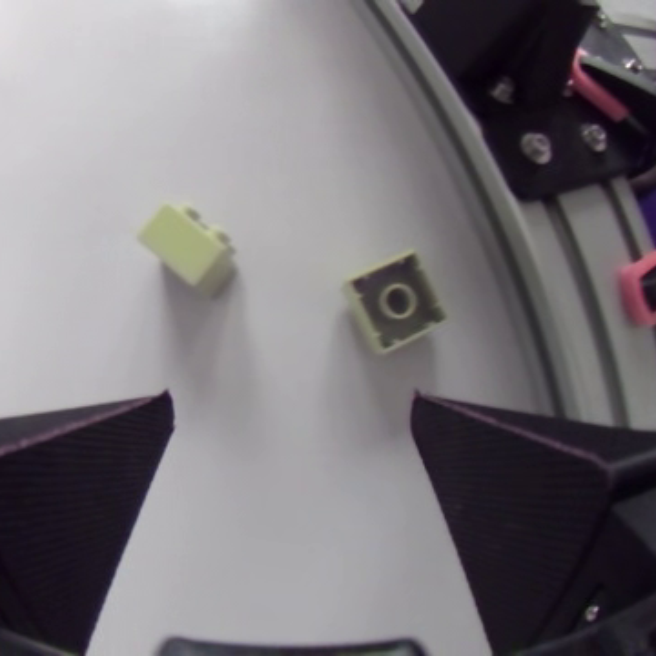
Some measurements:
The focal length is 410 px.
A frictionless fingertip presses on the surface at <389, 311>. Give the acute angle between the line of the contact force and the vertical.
6°.
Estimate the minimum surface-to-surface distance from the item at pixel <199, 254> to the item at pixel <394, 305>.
0.044 meters.
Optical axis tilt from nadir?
7°.
